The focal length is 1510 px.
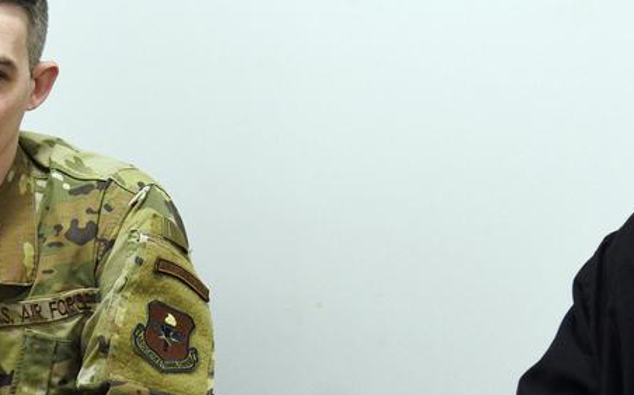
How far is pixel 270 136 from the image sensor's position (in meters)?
3.02

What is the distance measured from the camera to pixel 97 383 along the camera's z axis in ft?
7.16

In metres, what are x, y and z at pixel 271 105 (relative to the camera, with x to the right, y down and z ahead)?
(-0.09, -0.18, 3.01)

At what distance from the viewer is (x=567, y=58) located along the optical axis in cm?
260

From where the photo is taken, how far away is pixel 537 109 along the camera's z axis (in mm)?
2652

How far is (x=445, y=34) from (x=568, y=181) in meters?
0.35

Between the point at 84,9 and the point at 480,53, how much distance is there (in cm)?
102

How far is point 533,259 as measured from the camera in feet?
8.85

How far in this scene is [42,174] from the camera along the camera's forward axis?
2375 millimetres

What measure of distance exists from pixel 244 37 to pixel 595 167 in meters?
0.80

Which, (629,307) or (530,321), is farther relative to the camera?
(530,321)

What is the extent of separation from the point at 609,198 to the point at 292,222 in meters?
0.70

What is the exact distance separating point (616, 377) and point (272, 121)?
4.22 ft

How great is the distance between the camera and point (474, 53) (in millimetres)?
2701

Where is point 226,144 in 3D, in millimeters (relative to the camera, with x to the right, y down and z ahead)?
(-185, -107, 3099)

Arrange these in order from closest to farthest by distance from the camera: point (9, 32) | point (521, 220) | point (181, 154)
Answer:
1. point (9, 32)
2. point (521, 220)
3. point (181, 154)

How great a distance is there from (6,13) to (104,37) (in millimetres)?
1008

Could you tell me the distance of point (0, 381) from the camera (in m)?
2.28

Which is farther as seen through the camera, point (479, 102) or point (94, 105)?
point (94, 105)

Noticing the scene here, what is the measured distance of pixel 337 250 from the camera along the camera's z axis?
9.71 ft

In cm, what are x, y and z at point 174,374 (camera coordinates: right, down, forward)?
(-21, 26, 219)

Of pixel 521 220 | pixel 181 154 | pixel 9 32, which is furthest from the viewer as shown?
pixel 181 154
